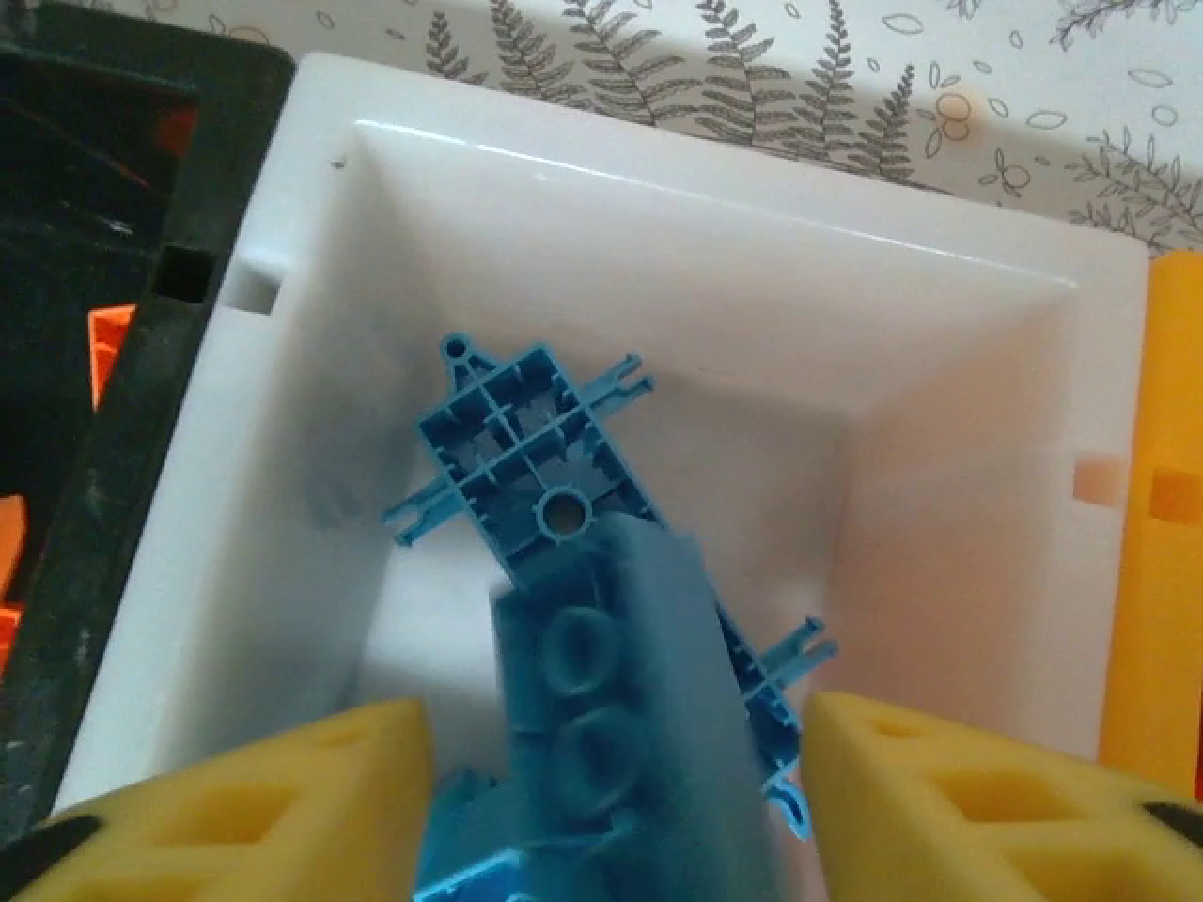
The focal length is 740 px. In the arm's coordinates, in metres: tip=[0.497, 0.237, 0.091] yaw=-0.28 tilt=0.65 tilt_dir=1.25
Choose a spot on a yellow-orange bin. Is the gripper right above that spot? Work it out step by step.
Yellow-orange bin: at (1168, 545)
Where the gripper would land: (616, 730)
Gap right in the image: about 0.069 m
Gap up in the image: about 0.021 m
Image right, in the arm's axes = (cos(yaw), sin(yaw)) = (cos(-0.28), sin(-0.28)) = (0.961, -0.276)
Image up, in the arm's axes = (-sin(yaw), cos(yaw)) = (0.276, 0.961)
Move = gap right * image right + gap up * image up = 0.069 * (0.961, -0.276) + 0.021 * (0.276, 0.961) = (0.072, 0.001) m
New position = tip + move = (0.497, 0.237) + (0.072, 0.001) = (0.569, 0.238) m
Distance to move = sqrt(0.072^2 + 0.001^2) = 0.072 m
Lined up (within 0.02 m)? 0.072 >= 0.02, so no
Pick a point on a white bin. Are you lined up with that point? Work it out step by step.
White bin: at (940, 320)
Where the gripper would land: (616, 730)
Gap right in the image: about 0.051 m
Gap up in the image: about 0.057 m
Image right, in the arm's axes = (cos(yaw), sin(yaw)) = (cos(-0.28), sin(-0.28)) = (0.961, -0.276)
Image up, in the arm's axes = (-sin(yaw), cos(yaw)) = (0.276, 0.961)
Move = gap right * image right + gap up * image up = 0.051 * (0.961, -0.276) + 0.057 * (0.276, 0.961) = (0.065, 0.041) m
New position = tip + move = (0.497, 0.237) + (0.065, 0.041) = (0.562, 0.278) m
Distance to move = sqrt(0.065^2 + 0.041^2) = 0.077 m
Lined up (within 0.02 m)? 0.077 >= 0.02, so no
